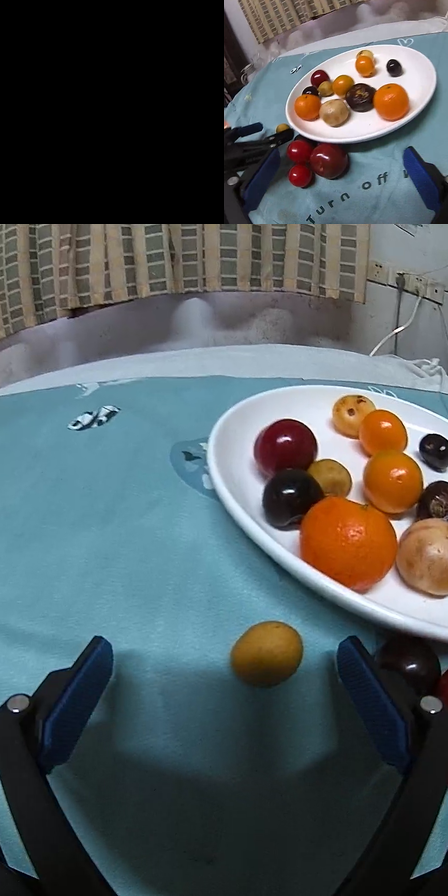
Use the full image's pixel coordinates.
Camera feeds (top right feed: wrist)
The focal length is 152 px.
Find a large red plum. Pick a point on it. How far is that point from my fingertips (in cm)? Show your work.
Where the fingertips would meet: at (343, 147), depth ≈ 12.9 cm
Large red plum: at (328, 161), depth ≈ 14.8 cm
Ahead = object depth − fingertip depth = 14.8 − 12.9 = 1.9 cm
Right of the fingertips ≈ -1.5 cm
Down from the fingertips ≈ 2.1 cm
Distance = √(ahead² + right² + down²) = √(1.9² + (-1.5)² + 2.1²) = 3.2 cm
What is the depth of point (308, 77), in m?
0.320
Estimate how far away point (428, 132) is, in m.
0.154
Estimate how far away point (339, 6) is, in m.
0.789
